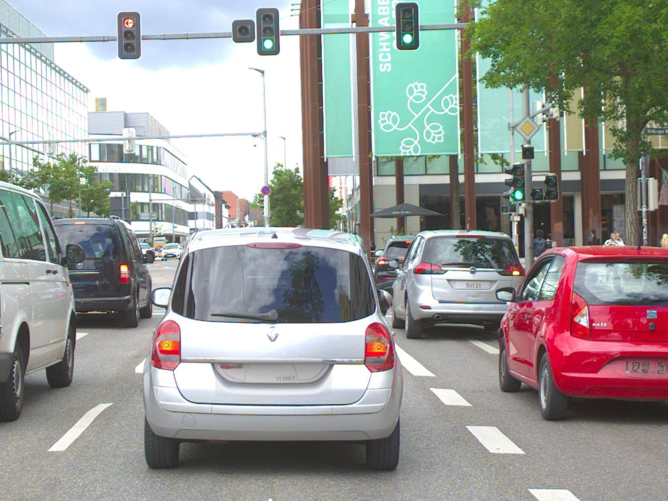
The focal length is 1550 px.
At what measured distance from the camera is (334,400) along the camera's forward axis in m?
9.27

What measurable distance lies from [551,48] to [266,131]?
39288mm

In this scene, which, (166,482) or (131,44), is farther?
(131,44)

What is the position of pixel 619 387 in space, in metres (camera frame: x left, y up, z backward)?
(-2.25, -1.08, -12.27)

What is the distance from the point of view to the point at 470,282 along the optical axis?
22.8 metres

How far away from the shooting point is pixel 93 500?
8.95 m

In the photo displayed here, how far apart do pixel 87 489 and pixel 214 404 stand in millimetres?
961

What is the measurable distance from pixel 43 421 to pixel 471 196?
58735 mm

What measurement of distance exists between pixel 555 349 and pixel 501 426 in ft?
2.73

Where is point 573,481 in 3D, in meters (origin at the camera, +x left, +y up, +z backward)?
(-1.51, -1.45, -9.79)

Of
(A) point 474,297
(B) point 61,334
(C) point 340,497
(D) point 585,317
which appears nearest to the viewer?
(C) point 340,497

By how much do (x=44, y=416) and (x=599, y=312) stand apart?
183 inches

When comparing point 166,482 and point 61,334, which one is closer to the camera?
point 166,482

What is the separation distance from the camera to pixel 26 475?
9.68m

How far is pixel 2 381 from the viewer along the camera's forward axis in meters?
11.5

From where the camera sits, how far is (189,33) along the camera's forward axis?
3414cm

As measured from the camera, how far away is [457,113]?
64412 millimetres

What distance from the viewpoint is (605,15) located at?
23.4m

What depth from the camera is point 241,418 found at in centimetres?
922

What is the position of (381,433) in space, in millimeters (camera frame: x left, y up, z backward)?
(-284, -1102, -9351)

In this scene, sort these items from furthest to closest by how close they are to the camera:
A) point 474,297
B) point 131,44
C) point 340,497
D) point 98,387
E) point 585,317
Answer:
point 131,44, point 474,297, point 98,387, point 585,317, point 340,497

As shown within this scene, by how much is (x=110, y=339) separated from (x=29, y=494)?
45.9ft
